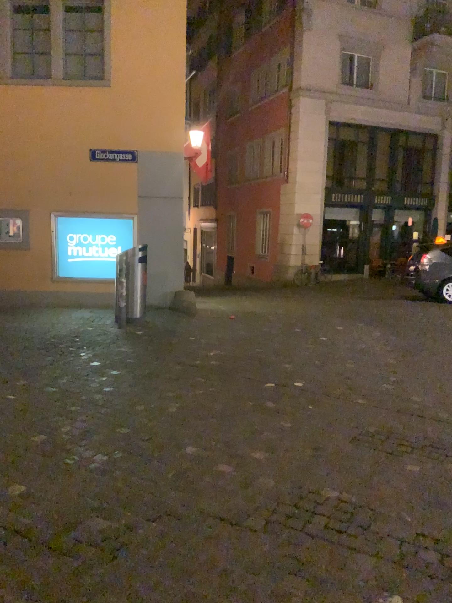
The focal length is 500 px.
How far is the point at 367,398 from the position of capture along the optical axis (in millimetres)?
4418

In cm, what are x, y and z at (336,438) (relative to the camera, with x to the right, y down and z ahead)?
(80, 103, 359)

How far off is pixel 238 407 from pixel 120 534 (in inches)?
73.7

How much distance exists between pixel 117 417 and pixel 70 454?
0.69m

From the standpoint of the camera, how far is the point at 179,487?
2.90m

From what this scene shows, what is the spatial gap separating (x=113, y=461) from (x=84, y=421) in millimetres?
745

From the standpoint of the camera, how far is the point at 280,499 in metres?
2.78

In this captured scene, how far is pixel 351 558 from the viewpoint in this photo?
2.29 meters

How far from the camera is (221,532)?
2.48 metres

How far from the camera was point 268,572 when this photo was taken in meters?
2.20

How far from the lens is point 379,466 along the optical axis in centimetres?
316

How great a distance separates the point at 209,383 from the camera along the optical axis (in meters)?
4.84

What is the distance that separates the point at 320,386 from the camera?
4.75 metres

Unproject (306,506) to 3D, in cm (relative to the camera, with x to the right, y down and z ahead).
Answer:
(44, 114, 271)

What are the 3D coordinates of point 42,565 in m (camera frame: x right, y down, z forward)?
(-0.82, 1.21, 2.23)

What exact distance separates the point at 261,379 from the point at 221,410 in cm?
92
